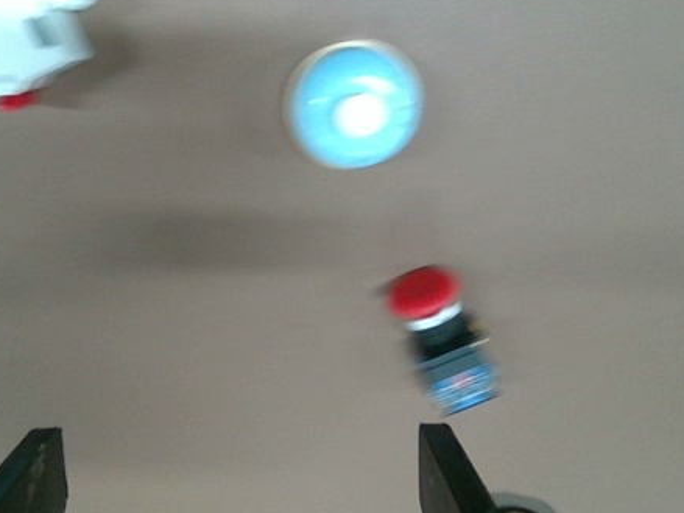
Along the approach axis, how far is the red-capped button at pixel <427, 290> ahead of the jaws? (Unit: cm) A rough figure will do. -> 16 centimeters
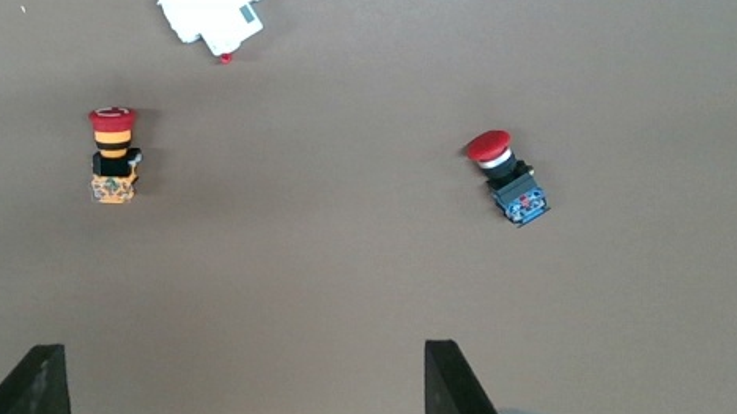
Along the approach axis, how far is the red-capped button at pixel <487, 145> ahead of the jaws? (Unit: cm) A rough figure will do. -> 35 centimeters
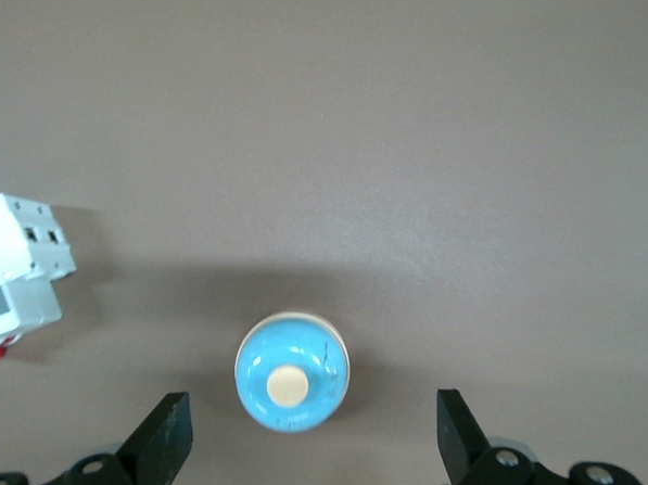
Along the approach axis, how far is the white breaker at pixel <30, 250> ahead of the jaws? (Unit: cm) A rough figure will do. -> 5 centimeters
